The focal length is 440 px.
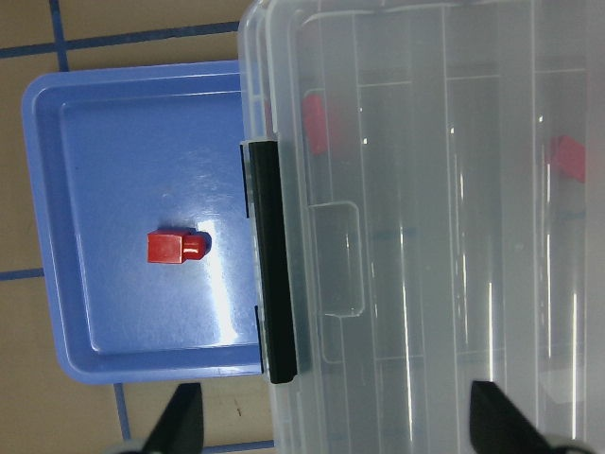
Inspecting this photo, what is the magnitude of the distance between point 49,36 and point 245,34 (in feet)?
0.955

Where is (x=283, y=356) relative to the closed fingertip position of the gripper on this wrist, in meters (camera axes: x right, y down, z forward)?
(-0.029, 0.035, 0.156)

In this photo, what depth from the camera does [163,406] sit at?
510mm

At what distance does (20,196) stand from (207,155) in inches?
8.32

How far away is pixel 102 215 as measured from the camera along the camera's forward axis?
481mm

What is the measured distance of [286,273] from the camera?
314 mm

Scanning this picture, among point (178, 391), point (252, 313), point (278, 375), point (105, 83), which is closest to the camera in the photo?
point (178, 391)

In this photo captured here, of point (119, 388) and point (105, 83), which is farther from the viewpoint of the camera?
point (119, 388)

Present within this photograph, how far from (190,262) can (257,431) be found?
0.216 m

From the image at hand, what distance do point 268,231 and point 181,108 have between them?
9.15 inches

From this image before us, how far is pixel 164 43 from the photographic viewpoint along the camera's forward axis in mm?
459

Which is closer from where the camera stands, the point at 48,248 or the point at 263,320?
the point at 263,320

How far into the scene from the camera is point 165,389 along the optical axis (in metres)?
0.507

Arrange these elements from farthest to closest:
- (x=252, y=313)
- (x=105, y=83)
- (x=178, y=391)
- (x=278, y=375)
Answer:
(x=252, y=313)
(x=105, y=83)
(x=278, y=375)
(x=178, y=391)

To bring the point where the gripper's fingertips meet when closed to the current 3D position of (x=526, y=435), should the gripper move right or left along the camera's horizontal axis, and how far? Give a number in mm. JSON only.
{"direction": "right", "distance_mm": 44}

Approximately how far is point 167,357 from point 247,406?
10.9cm

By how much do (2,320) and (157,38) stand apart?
1.187ft

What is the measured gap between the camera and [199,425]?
141mm

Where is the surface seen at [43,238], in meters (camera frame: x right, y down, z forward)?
(-0.278, 0.013, 0.461)

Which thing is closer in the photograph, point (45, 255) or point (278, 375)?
point (278, 375)

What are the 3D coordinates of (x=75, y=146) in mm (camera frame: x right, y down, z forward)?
(-250, -87, 471)

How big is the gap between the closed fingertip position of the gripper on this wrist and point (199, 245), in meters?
0.336

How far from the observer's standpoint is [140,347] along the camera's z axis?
50.1 cm

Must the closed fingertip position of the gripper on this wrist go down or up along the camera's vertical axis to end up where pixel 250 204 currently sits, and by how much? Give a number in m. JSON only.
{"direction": "up", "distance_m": 0.074}

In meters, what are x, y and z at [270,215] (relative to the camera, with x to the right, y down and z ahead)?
(-0.025, -0.008, 0.306)

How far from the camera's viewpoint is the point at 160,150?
0.473 metres

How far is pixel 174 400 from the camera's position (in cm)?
13.1
